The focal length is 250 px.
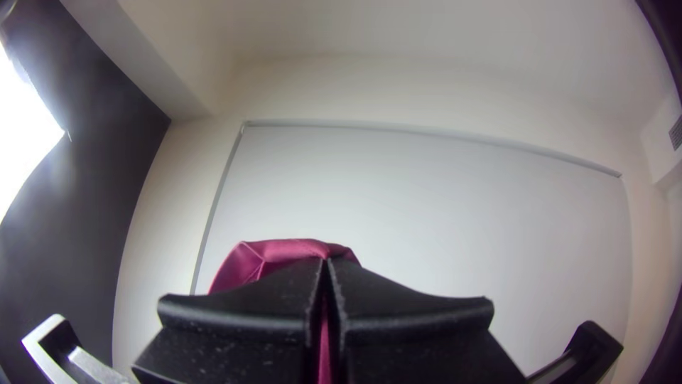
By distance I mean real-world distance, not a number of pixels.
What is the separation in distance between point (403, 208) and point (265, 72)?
823 millimetres

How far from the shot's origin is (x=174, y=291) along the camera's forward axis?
75.2cm

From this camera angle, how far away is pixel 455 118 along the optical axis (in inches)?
27.58

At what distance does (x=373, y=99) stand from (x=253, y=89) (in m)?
0.51

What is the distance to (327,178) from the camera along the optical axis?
0.76 meters

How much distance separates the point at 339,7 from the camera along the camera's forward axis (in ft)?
2.13

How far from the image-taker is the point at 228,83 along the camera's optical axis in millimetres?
983

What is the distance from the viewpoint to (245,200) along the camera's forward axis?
811 millimetres

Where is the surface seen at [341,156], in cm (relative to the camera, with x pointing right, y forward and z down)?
(5.7, 77.7, -13.0)

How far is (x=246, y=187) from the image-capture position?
82.9cm

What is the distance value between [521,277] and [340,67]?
97.3cm

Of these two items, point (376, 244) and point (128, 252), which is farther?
point (128, 252)

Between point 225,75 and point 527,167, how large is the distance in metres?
1.25

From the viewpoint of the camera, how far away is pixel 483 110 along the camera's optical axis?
0.69 metres

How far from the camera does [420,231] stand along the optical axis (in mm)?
639

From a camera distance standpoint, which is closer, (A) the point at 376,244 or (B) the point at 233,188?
(A) the point at 376,244

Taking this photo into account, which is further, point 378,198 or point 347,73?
point 347,73

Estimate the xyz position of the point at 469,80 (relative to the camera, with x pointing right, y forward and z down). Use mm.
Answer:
(556, 740, -446)

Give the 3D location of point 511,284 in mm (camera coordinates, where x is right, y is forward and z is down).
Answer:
(532, 514, 248)

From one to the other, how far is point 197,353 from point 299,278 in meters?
0.04

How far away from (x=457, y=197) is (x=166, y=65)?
1.06 m
